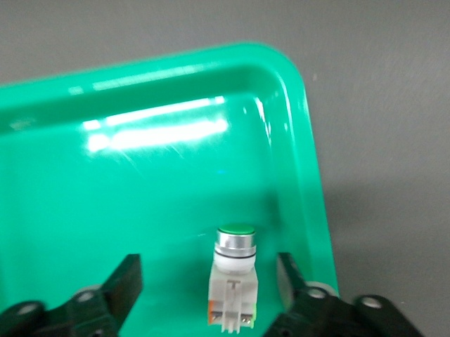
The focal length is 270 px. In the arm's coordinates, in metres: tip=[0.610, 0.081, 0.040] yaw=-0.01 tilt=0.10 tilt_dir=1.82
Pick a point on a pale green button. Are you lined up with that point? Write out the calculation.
Pale green button: at (234, 277)
Where the gripper would land: (211, 266)
Offset right in the image ≈ 0.015 m
Offset up in the image ≈ -0.006 m
Image right, in the arm's axes = (cos(yaw), sin(yaw)) = (cos(-0.01), sin(-0.01)) = (1.000, -0.010)
Image up, in the arm's axes = (-sin(yaw), cos(yaw)) = (0.010, 1.000)
Move = offset right * image right + offset up * image up = 0.015 * (1.000, -0.010) + (-0.006) * (0.010, 1.000) = (0.015, -0.006) m
Target = tip + move = (0.610, 0.081) + (0.015, -0.006) = (0.625, 0.075) m
Distance to move = sqrt(0.015^2 + (-0.006)^2) = 0.016 m
Lined up (within 0.02 m)? 0.016 < 0.02, so yes
